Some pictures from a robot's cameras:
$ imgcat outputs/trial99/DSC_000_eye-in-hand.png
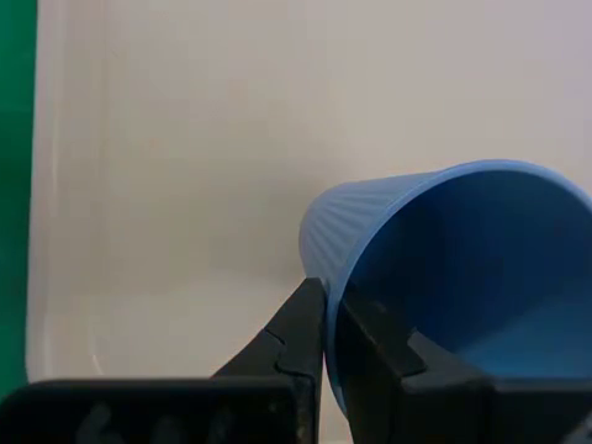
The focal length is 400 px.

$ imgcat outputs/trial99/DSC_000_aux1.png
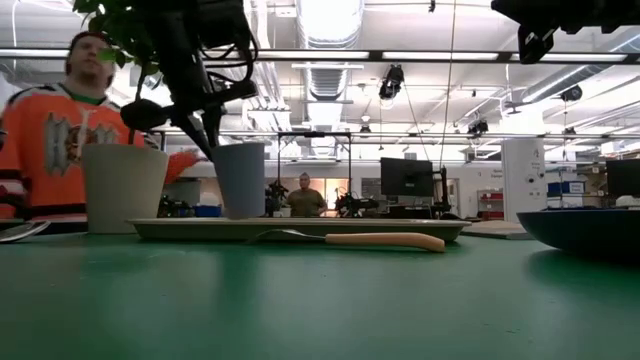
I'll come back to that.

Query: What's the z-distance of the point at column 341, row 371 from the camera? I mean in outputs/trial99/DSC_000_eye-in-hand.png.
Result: approximately 0.089 metres
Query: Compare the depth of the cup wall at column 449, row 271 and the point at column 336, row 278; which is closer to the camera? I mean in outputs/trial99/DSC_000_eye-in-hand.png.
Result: the point at column 336, row 278
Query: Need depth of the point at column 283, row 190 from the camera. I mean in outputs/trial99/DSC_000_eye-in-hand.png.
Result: approximately 0.224 metres
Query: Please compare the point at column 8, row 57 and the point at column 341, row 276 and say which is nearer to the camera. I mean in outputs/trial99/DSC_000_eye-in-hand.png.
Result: the point at column 341, row 276
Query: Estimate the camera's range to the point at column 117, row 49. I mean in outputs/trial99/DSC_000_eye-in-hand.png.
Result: approximately 0.195 metres
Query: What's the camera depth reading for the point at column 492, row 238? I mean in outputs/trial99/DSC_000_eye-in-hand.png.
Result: approximately 0.147 metres
